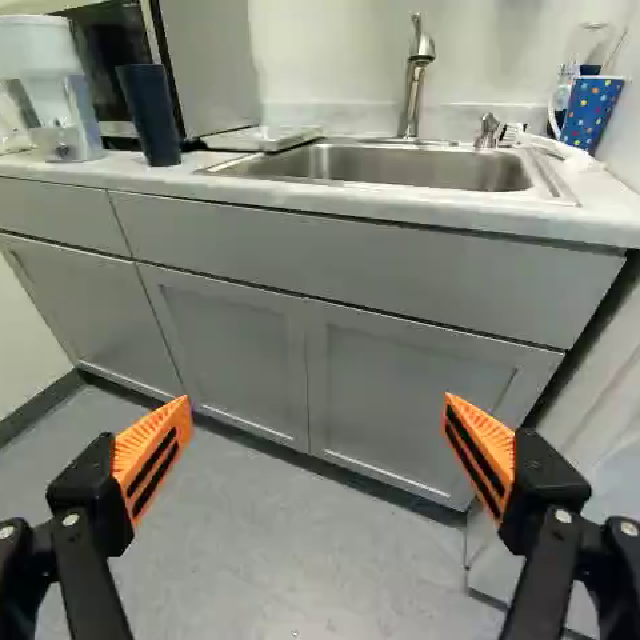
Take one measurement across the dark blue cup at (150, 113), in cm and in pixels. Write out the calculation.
True size ≈ 8.1 cm
Endpoints: (131, 119), (173, 108)
Size in pixels = √((173 - 131)² + (119 - 108)²) = 43 px
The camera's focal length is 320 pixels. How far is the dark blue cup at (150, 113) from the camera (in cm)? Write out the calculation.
Depth = focal length × true size / size in pixels = 320 × 8.1 / 43 = 60.3 cm
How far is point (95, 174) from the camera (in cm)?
64.0
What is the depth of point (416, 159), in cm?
81.1
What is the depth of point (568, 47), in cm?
68.3
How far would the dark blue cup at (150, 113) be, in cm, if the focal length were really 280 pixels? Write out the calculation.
Depth = focal length × true size / size in pixels = 280 × 8.1 / 43 = 52.7 cm
